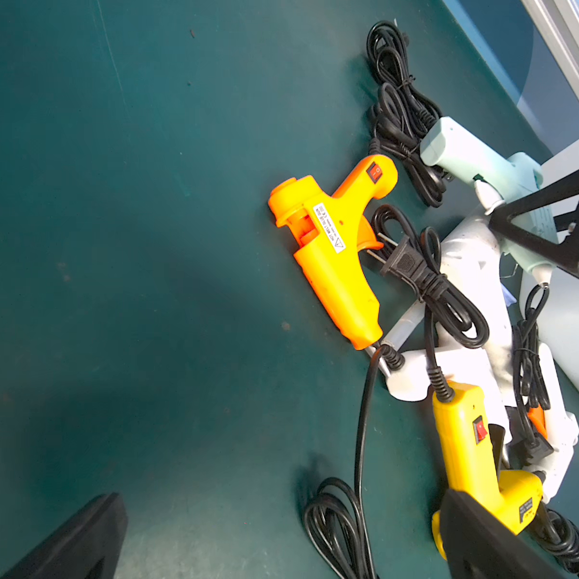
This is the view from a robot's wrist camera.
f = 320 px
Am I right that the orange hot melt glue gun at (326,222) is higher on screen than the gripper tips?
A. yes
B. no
A. yes
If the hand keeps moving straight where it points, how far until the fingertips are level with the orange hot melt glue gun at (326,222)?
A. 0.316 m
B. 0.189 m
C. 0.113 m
C. 0.113 m
